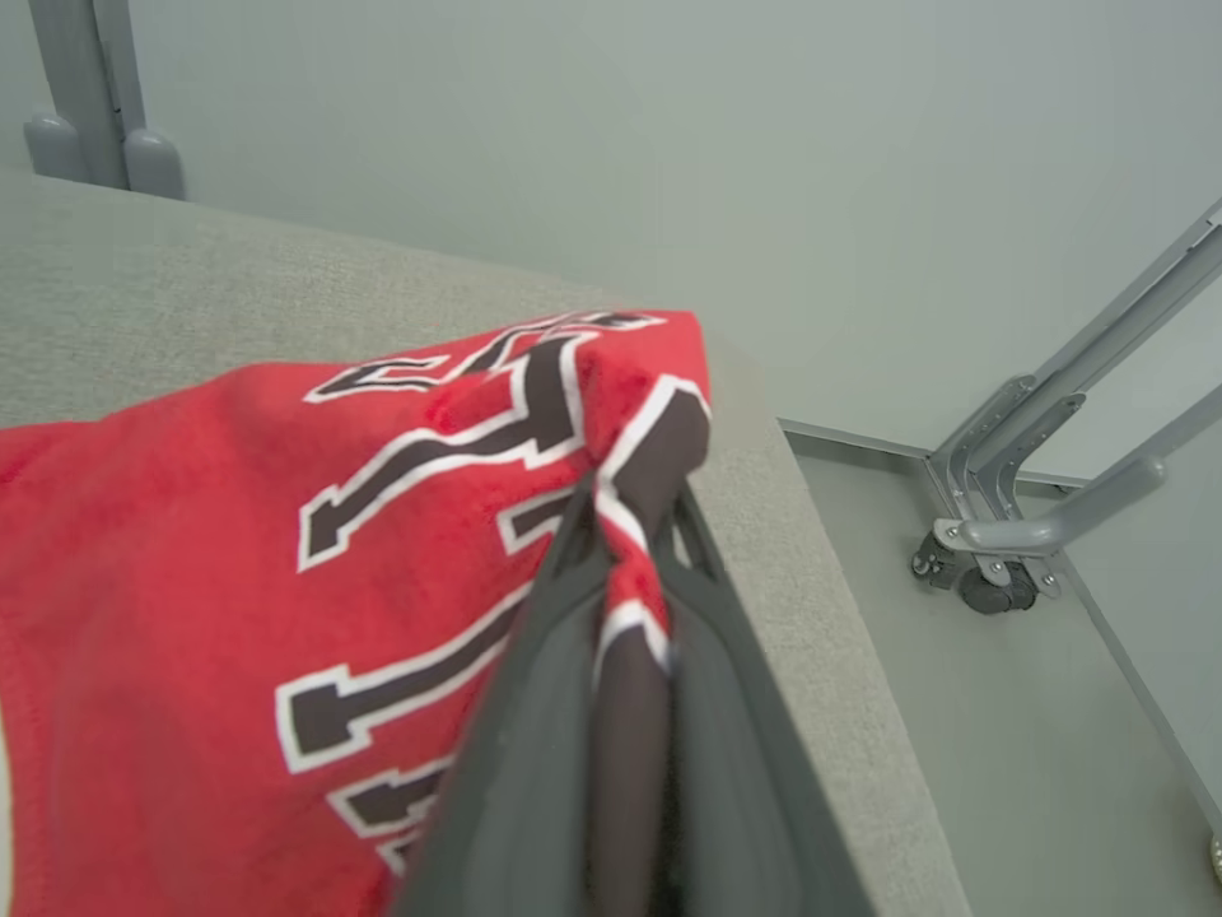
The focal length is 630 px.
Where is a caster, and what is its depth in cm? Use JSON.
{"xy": [984, 596], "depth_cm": 78.3}
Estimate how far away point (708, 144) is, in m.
0.562
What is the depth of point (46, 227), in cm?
24.1
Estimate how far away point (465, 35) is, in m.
0.477
